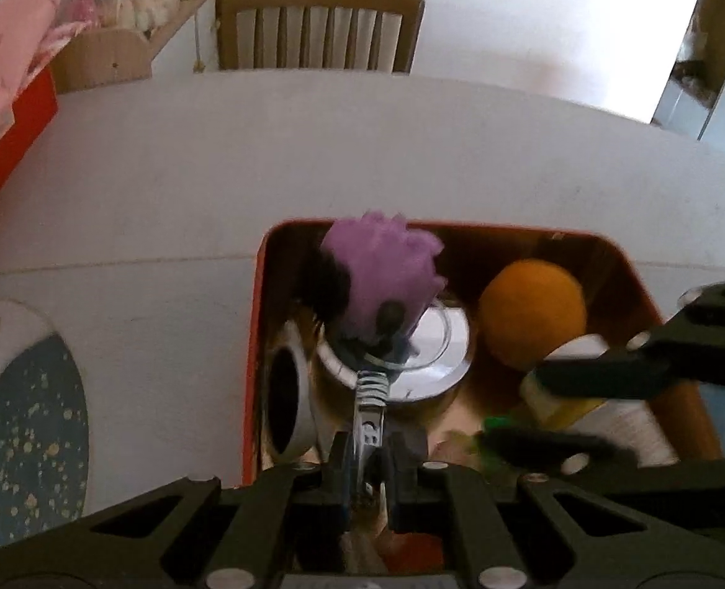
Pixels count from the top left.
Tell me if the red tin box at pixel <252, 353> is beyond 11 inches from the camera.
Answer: No
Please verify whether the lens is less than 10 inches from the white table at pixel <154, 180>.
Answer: No
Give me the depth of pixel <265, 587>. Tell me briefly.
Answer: Roughly 2.1 inches from the viewpoint.
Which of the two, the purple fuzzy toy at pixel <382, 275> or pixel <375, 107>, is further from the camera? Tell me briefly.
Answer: Pixel <375, 107>.
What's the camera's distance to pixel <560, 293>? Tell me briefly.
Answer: About 7.6 inches.
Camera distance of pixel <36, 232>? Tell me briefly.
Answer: About 11.0 inches.
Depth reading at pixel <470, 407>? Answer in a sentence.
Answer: Its depth is about 8.5 inches.
